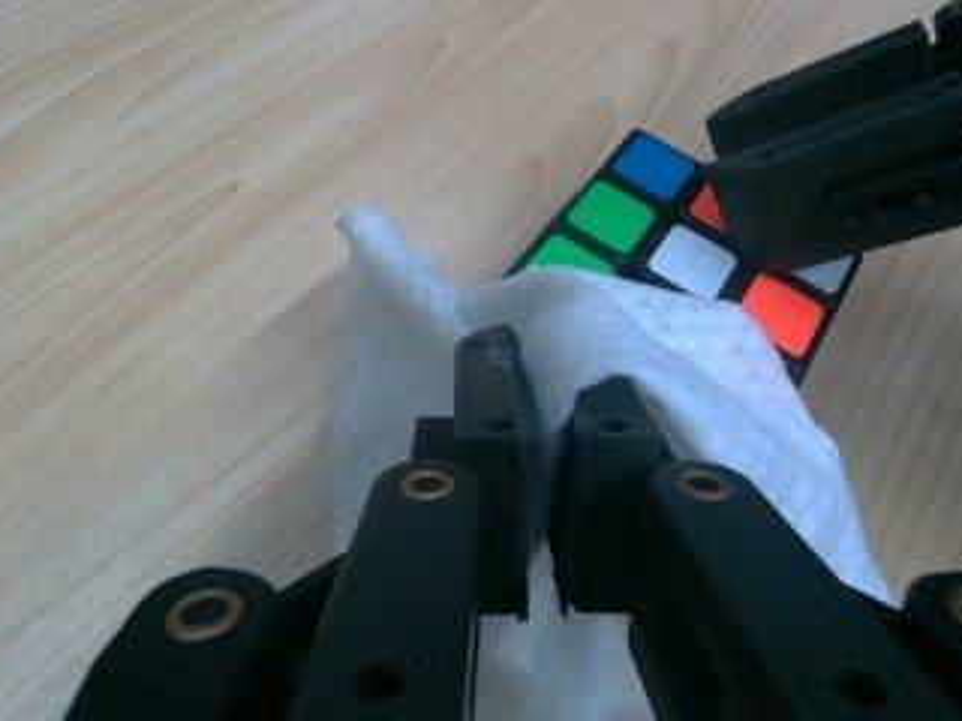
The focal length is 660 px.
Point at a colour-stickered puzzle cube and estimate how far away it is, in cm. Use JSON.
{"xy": [641, 229], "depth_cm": 13.0}
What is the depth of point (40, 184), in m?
0.193
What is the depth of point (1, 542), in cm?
14.4
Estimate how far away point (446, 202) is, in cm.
20.4
